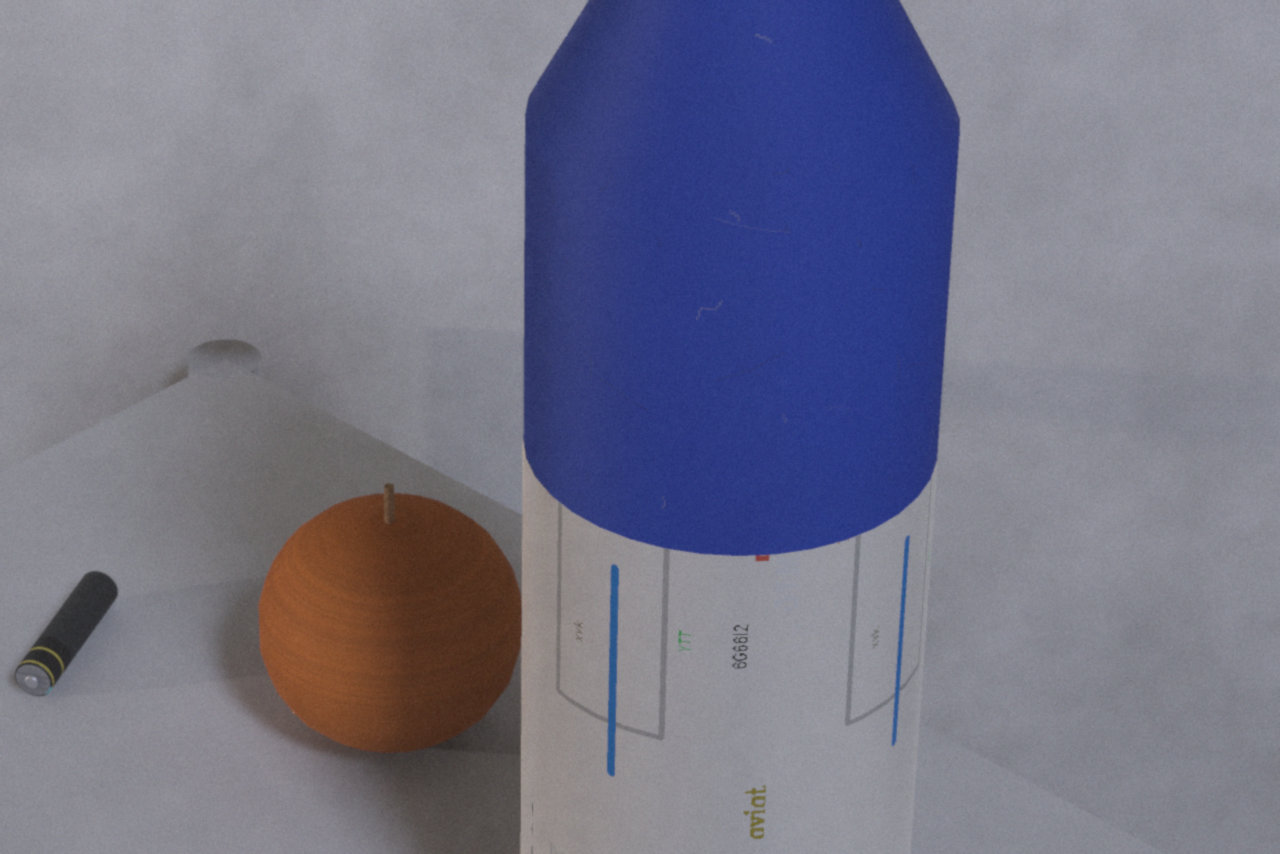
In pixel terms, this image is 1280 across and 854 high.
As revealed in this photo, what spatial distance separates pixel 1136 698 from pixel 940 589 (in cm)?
8.4

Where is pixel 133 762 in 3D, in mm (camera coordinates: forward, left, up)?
(1027, 127, -84)

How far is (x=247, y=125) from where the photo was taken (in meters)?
1.18

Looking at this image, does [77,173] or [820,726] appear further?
[77,173]

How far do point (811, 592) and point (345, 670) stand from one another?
19.0 centimetres

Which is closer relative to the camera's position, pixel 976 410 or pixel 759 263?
pixel 759 263

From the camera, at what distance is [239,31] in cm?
116.5

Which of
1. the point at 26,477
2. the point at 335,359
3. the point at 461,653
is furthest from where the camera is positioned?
the point at 335,359

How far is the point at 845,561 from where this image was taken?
0.84m

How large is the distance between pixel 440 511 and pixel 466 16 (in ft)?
0.68

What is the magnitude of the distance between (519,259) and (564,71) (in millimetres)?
403

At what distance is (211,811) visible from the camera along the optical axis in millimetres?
1011

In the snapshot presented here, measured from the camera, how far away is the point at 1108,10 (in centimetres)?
120.1

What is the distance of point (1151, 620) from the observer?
1323 mm

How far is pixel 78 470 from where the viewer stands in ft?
3.74

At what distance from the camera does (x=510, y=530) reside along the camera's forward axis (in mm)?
1118

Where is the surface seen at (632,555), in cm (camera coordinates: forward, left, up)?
(84.0, 0.2, -2.6)
